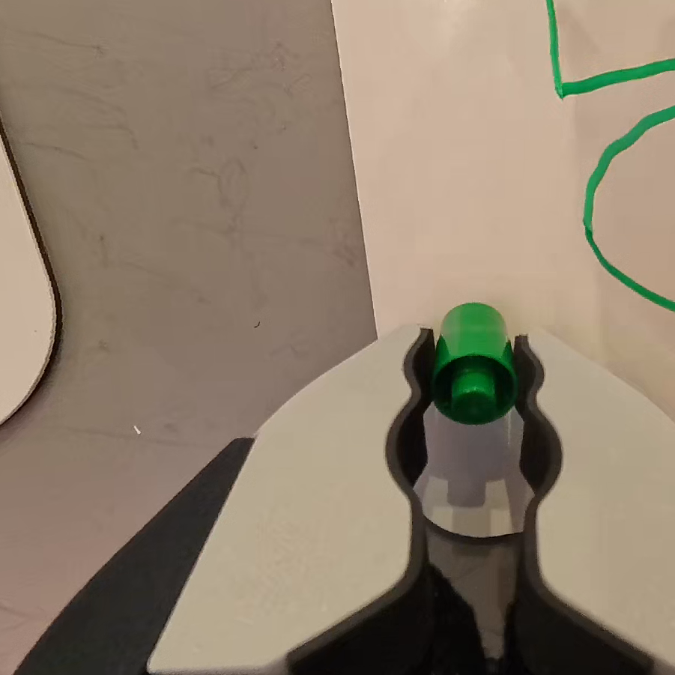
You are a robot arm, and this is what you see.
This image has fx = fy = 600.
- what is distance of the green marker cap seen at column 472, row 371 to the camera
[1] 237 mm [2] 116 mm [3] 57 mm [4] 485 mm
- [2] 116 mm
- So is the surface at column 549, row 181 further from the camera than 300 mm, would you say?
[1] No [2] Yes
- [1] No
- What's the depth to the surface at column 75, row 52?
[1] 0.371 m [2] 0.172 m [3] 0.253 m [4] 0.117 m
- [2] 0.172 m
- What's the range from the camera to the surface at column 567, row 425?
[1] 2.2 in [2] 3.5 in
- [2] 3.5 in
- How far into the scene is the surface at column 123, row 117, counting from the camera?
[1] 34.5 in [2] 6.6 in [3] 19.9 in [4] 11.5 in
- [2] 6.6 in
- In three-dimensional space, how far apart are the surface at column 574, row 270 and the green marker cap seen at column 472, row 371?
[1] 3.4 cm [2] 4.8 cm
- [2] 4.8 cm
